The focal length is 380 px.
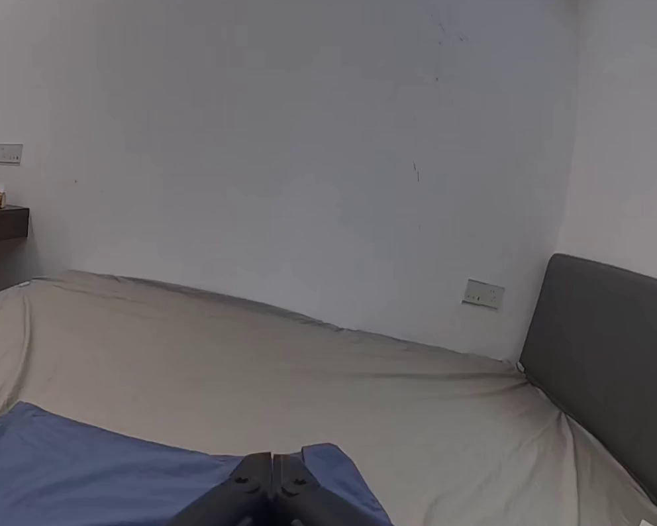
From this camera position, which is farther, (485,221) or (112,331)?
(485,221)

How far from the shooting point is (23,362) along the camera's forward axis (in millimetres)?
618

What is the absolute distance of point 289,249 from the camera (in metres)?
1.434

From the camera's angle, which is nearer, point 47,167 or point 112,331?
point 112,331

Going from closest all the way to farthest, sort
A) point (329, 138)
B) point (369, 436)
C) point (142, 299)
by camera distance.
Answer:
point (369, 436), point (142, 299), point (329, 138)

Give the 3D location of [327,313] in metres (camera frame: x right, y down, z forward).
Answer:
(-0.002, 0.198, 1.474)

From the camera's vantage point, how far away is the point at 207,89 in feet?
4.389

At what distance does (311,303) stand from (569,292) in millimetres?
1007

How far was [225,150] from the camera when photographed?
1374 millimetres

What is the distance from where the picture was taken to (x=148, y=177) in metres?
1.373

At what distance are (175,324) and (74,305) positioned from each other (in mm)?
358

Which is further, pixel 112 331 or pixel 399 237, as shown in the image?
pixel 399 237

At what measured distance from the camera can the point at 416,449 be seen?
72.4 cm

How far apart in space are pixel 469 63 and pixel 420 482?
4.847 ft

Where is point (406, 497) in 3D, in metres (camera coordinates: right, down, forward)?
(0.150, 0.399, 0.564)

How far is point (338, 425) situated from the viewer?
0.755 m

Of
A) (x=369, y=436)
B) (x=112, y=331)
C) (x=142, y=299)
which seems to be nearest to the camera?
(x=369, y=436)

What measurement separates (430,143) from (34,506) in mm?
1543

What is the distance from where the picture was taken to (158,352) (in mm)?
874

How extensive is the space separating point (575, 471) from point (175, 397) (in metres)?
0.970

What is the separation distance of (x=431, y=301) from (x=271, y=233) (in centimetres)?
68.6

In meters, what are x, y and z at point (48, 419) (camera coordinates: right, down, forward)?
(-0.484, 0.269, 0.493)

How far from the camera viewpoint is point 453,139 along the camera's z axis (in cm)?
139.7
